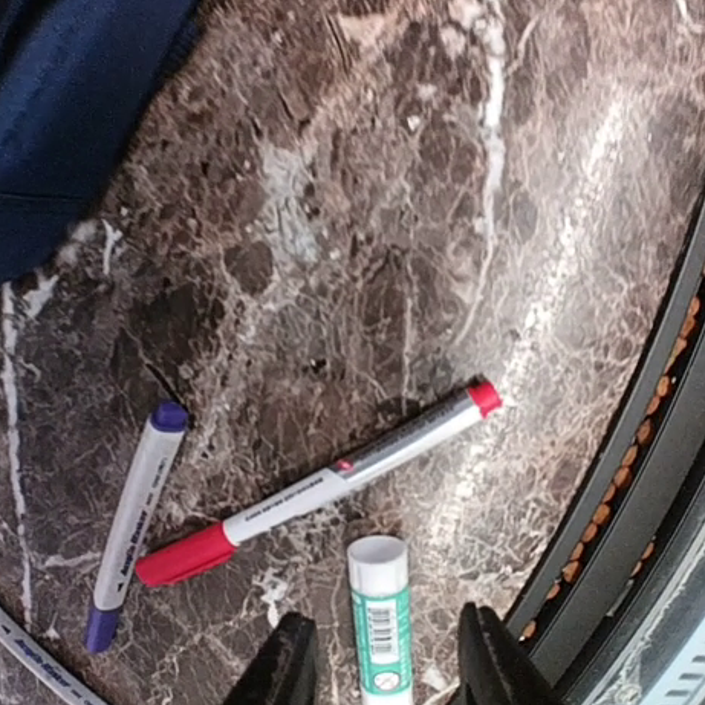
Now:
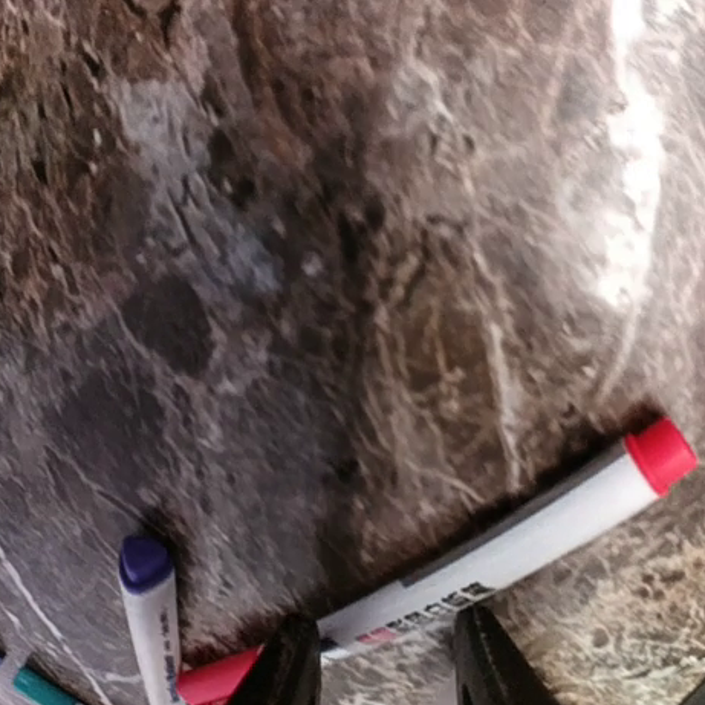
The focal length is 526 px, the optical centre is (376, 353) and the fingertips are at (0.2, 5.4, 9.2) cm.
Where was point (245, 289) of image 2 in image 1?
[298, 258]
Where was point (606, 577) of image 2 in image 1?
[449, 469]
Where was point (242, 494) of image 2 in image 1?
[251, 374]
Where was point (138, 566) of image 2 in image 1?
[169, 411]
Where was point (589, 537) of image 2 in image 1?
[443, 439]
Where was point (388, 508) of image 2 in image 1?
[334, 394]
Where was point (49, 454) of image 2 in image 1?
[121, 334]
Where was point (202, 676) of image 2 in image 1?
[155, 553]
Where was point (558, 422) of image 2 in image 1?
[431, 356]
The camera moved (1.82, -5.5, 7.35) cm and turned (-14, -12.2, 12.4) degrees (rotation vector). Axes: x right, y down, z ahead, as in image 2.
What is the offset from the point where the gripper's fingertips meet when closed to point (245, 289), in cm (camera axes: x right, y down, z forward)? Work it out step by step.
In image 1: (298, 258)
Lens distortion: small
With the camera's turn undone = (298, 258) rotated by (14, 12.2, -12.4) degrees = (374, 128)
Disparity in y = 128 - 289 = -161 px
Pixels from centre = 128 - 353 = -225 px
Depth = (focal length × move down - pixels from centre × move ahead) / disparity = (526 × (-5.5) - (-225) × 7.35) / (-161) = (-2893 - (-1653.75)) / (-161) = -1239.25 / (-161) = 7.7 cm
Right of the camera = (x - centre x) × depth / focal length = (245 - 376) × 7.7 / 526 = -1.9 cm
Down from the camera = (y - centre y) × depth / focal length = (289 - 353) × 7.7 / 526 = -0.9 cm
Offset = (right, down, depth) - fingertips = (-1.9, -0.9, 7.7) - (0.2, 5.4, 9.2) = (-2.1, -6.3, -1.5) cm
Between the fingers? no
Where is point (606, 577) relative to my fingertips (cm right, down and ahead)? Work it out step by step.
In image 1: (449, 469)
Lens distortion: too large to triangulate
Estimated depth ≈ 8.8 cm
Right of the camera ≈ 4.4 cm
Down from the camera ≈ 4.3 cm
Offset = (right, down, depth) - fingertips = (4.4, 4.3, 8.8) - (0.2, 5.4, 9.2) = (4.2, -1.1, -0.4) cm
Between the fingers? maybe
